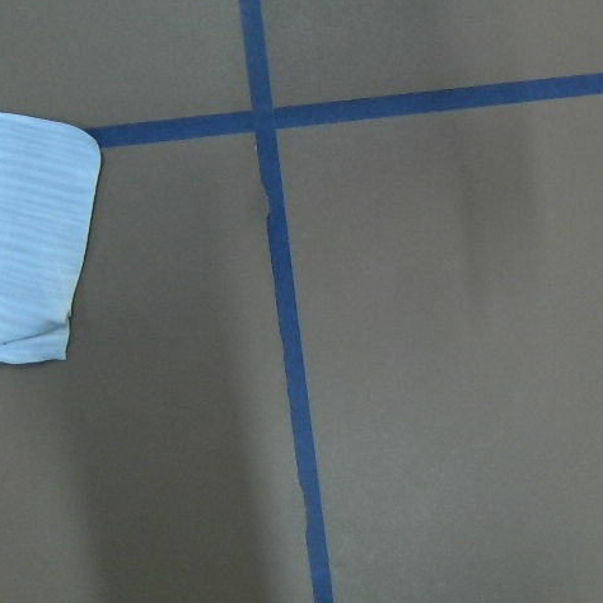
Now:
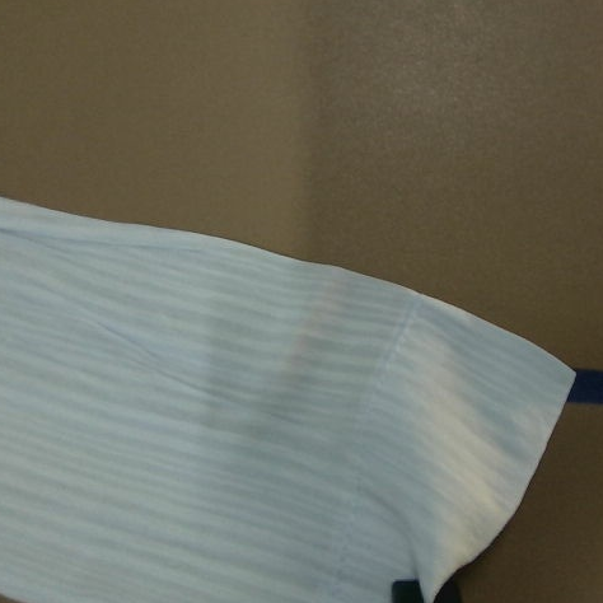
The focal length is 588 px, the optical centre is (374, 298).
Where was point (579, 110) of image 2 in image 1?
out of view
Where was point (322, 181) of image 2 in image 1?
out of view
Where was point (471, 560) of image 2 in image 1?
[78, 260]
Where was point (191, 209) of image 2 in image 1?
out of view
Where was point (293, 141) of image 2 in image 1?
out of view
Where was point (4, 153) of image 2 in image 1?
out of view
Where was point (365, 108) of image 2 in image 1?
out of view
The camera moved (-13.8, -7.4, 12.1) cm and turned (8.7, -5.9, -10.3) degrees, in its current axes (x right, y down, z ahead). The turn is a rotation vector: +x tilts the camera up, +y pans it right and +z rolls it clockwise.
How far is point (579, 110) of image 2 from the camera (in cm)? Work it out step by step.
Same point in image 1: out of view, so can't triangulate
Depth by eye ≈ 18.3 cm
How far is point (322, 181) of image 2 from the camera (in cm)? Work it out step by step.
Same point in image 1: out of view, so can't triangulate
Depth by eye ≈ 18.6 cm
